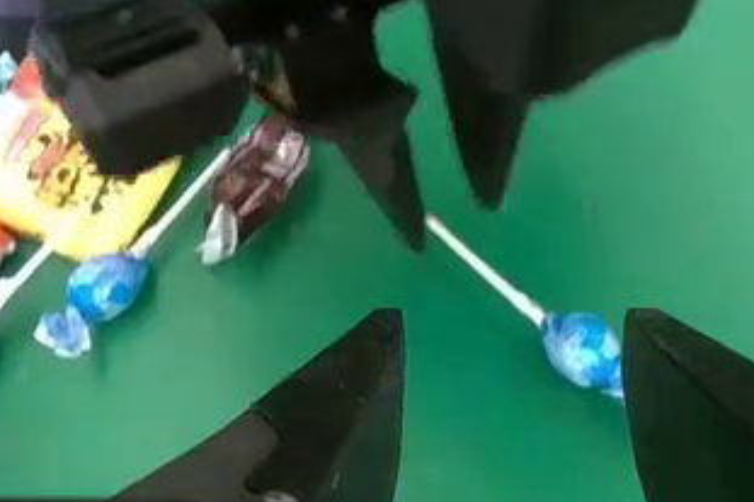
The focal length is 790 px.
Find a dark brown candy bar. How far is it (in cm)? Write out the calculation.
Position in the image: (270, 156)
Endpoints: (216, 174), (274, 210)
Size in the image = sqrt((274 - 216)^2 + (210 - 174)^2) = 68 px
Physical size: about 2.3 cm
Depth = focal length * physical size / size in the image = 790 * 2.3 / 68 = 26.7 cm
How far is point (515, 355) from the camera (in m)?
0.24
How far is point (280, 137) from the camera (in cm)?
27.6
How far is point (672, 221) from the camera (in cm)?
26.7
